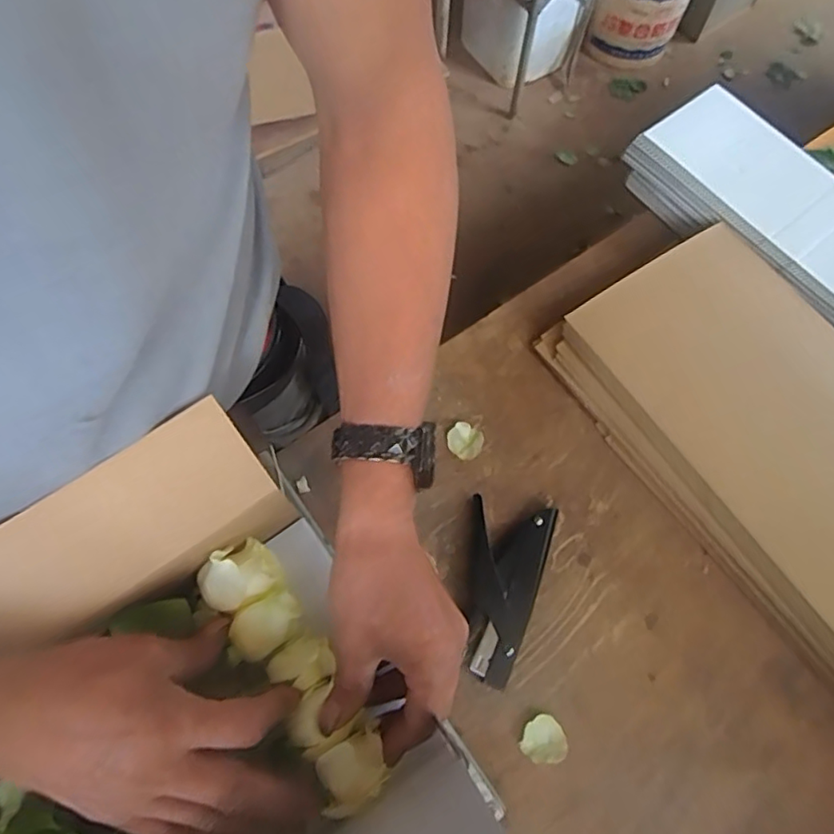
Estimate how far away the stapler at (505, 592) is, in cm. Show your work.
Edge pixels: (530, 509), (500, 690)
Physical size ≈ 15.6 cm
Size in the image = √((530 - 500)² + (690 - 509)²) = 183 px
Focal length ≈ 580 px
Distance from the camera = focal length · physical size / size in the image = 580 · 15.6 / 183 = 49.4 cm
